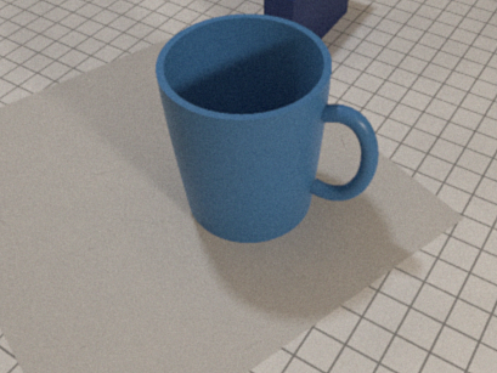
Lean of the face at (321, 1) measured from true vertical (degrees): 0°
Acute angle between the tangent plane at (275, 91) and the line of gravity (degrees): 3°
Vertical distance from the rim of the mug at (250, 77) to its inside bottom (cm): 10 cm
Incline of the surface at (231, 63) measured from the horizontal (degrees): 87°
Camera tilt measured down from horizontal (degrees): 47°
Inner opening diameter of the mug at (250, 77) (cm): 9 cm
